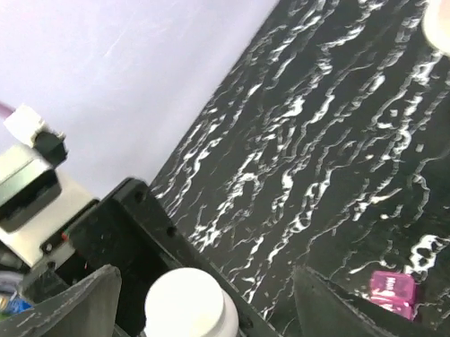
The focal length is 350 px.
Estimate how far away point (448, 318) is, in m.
0.341
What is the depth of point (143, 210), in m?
0.230
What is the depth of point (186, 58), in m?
0.730
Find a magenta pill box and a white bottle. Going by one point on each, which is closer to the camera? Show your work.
Magenta pill box: at (393, 287), depth ~ 36.3 cm
White bottle: at (192, 324), depth ~ 16.4 cm
Comparison: 16.4 < 36.3
Closer: white bottle
